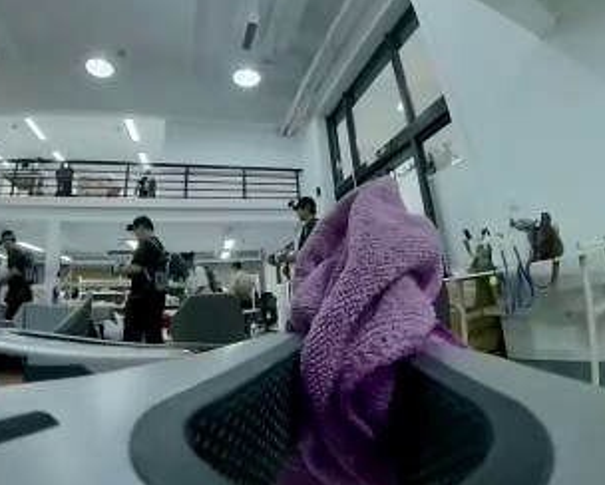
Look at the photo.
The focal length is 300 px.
Q: Which is closer: the point at [152, 74], the cloth at [363, 289]?
A: the cloth at [363, 289]
Q: What's the length of the vector from the point at [365, 229] to the point at [584, 136] (m)? A rough figure will do.
A: 2.4 metres
Q: What's the depth of the point at [512, 136] in this frame (m)? A rough figure will do.
A: 2.0 metres
Q: What's the camera depth reading for the point at [150, 169] (m)? A rough figure will do.
A: 5.7 metres
Q: Tell me how far into the scene the point at [584, 136] sits, measured from the camera. Report lengths in m. A rough figure will do.
A: 1.4 metres
